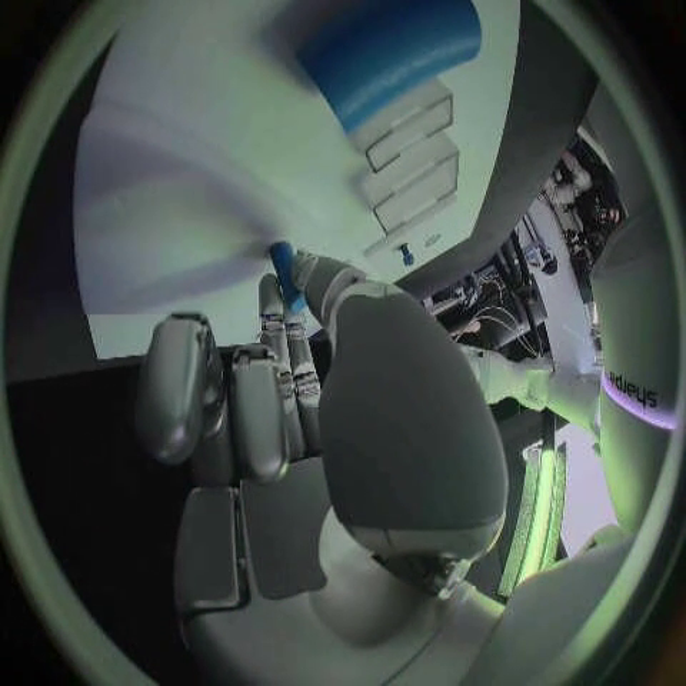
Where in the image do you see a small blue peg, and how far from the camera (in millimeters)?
(283, 266), 122 millimeters

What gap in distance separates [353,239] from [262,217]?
0.093 meters

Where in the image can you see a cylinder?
[388,57]

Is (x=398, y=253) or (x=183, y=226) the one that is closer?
(x=183, y=226)

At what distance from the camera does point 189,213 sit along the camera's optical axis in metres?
0.077

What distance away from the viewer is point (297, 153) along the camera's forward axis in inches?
3.18

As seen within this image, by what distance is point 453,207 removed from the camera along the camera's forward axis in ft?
0.584

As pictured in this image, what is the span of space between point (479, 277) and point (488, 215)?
1.189 metres

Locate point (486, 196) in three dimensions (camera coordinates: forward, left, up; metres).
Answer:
(0.175, -0.191, 0.151)

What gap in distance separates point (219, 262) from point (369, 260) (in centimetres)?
15.9

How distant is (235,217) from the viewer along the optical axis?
0.318ft

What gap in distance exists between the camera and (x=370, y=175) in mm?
104

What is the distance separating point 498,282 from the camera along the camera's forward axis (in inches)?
43.46

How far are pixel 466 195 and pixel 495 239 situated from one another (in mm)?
323

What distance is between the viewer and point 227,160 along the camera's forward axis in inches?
2.63

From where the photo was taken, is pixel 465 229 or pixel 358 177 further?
pixel 465 229

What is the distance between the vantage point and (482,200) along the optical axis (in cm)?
18.1

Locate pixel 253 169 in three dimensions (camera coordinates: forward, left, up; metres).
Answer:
(0.077, 0.043, 0.071)

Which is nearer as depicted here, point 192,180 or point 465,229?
point 192,180
